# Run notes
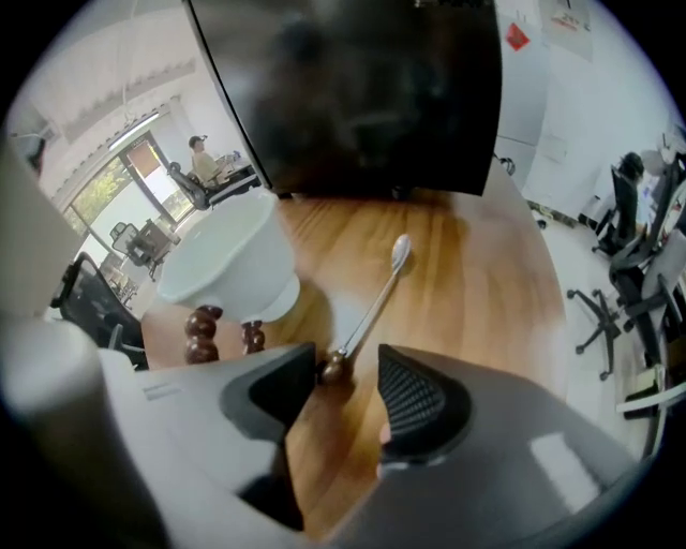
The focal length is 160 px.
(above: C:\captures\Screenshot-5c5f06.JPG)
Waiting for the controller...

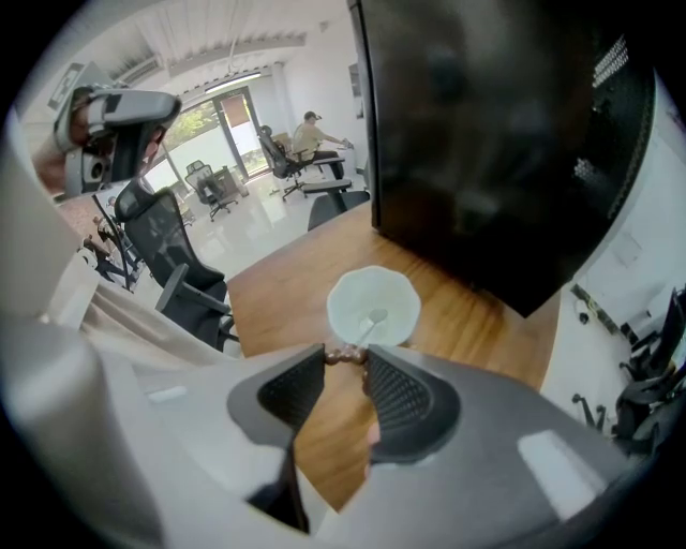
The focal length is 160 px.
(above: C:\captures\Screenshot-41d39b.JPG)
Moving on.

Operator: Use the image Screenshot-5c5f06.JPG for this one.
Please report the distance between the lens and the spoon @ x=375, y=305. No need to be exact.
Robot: It's 13 cm away.
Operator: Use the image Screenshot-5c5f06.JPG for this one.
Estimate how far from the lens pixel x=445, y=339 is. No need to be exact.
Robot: About 10 cm from the camera.
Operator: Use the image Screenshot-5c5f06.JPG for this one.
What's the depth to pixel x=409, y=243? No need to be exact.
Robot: Around 14 cm.
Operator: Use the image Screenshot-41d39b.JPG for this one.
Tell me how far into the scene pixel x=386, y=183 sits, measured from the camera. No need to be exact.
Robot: Somewhere near 28 cm.
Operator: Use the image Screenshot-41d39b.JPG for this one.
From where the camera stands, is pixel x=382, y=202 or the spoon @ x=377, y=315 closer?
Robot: The spoon @ x=377, y=315 is the nearer one.
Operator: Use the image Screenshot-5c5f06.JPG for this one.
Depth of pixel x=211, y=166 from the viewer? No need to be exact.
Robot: Approximately 162 cm.
